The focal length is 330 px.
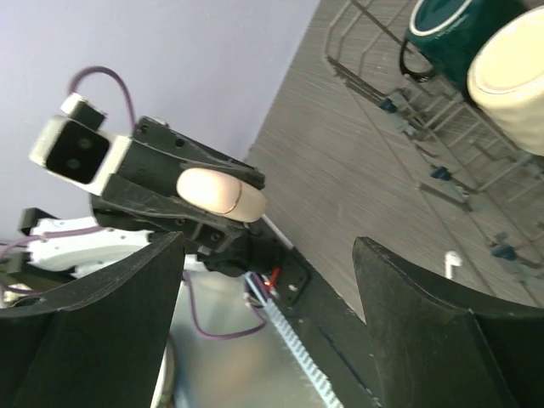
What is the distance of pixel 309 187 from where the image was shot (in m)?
0.573

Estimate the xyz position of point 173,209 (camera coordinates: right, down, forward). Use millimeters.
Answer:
(-67, 4, 224)

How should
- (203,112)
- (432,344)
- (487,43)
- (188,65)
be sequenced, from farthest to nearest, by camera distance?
(203,112), (188,65), (487,43), (432,344)

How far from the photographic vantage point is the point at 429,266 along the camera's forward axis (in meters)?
0.384

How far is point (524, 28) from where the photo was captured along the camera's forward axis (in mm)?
246

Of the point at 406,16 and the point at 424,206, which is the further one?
the point at 406,16

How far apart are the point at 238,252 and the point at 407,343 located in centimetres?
42.2

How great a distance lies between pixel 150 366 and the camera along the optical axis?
11.1 centimetres

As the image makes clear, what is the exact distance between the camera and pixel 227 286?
704 mm

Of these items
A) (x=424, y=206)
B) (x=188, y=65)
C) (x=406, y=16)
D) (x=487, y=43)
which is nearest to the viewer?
(x=487, y=43)

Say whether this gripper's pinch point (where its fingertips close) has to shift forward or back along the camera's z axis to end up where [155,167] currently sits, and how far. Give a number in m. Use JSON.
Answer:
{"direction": "forward", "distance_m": 0.112}

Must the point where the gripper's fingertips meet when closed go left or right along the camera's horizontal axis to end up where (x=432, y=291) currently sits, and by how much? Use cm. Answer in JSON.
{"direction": "right", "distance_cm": 4.3}

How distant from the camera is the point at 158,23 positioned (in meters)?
0.610

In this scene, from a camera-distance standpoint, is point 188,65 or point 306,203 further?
point 188,65

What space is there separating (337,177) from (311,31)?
33.4 centimetres

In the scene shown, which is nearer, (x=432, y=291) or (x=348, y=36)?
(x=432, y=291)

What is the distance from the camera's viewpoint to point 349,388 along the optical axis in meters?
0.427

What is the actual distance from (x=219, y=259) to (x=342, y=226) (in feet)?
0.621

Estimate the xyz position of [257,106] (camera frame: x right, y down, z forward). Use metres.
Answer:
(-0.036, -0.227, 0.778)

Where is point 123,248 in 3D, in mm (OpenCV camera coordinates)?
(-185, 56, 409)

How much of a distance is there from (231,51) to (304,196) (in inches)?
14.03

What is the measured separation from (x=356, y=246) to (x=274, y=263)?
0.433m

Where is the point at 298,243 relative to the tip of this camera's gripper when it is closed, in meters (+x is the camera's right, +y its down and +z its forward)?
(0.046, 0.050, 0.415)

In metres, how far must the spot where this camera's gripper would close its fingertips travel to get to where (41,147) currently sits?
0.196

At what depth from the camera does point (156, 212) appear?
0.760ft

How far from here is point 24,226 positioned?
1.432ft

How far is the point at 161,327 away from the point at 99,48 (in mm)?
625
